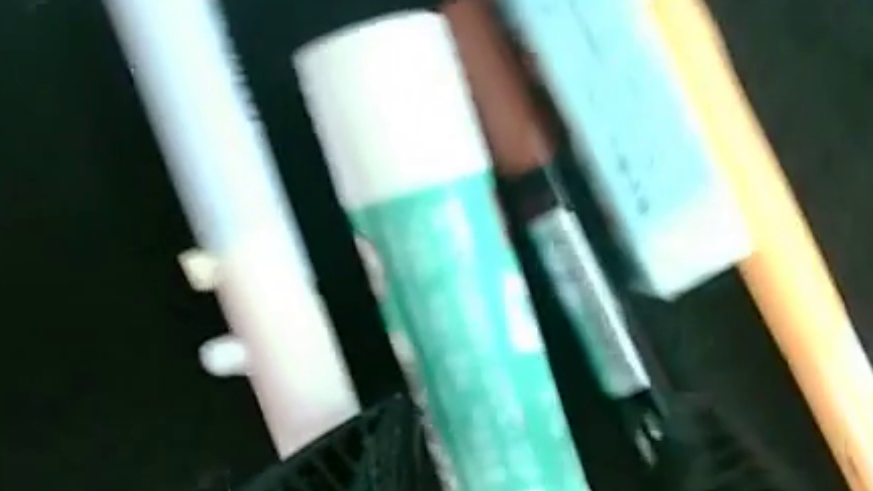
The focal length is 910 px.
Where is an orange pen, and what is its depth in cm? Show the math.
Position in the image: (819, 395)
Opposite edges: (784, 352), (849, 320)
Apparent size = √((849 − 784)² + (352 − 320)²) = 72 px
Actual size ≈ 1.2 cm
Distance = focal length × actual size / apparent size = 910 × 1.2 / 72 = 15.2 cm
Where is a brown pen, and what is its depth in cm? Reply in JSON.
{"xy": [508, 114], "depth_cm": 14.4}
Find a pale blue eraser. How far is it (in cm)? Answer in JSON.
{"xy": [609, 71], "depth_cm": 13.9}
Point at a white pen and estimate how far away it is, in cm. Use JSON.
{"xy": [195, 114], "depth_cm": 13.6}
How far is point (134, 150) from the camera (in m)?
0.143
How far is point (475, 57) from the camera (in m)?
0.143
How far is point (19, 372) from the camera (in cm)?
14.2
